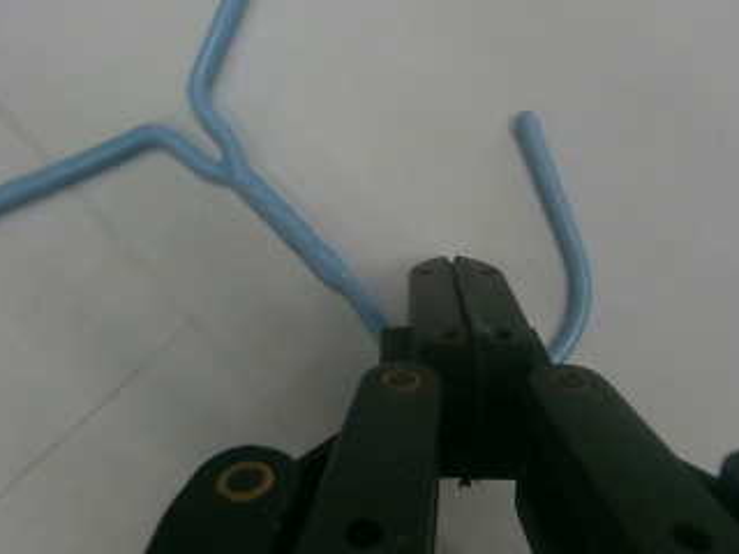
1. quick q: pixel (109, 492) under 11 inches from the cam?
yes
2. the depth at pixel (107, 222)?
4.5 inches
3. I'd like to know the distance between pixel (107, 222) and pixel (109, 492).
2.3 inches
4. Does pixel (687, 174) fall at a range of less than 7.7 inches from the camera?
yes
